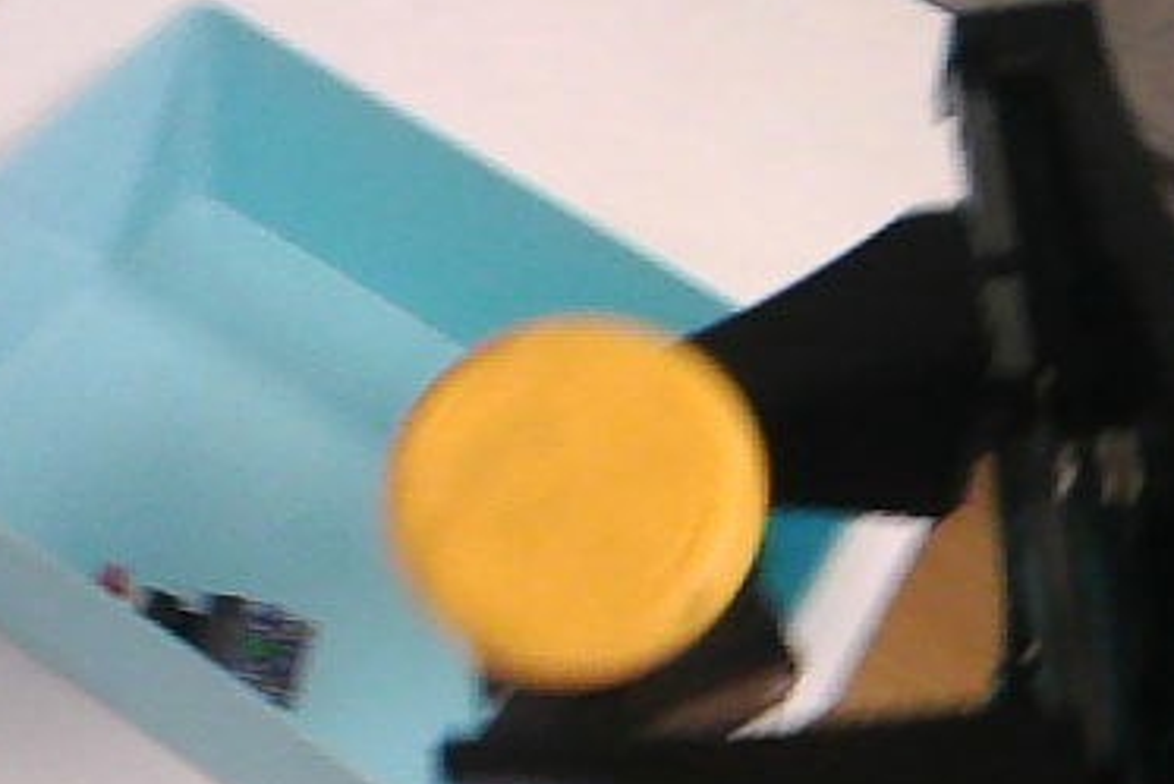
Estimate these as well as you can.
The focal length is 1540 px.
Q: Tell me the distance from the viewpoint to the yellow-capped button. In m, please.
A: ~0.152 m
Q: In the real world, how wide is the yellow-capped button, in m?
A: ~0.037 m
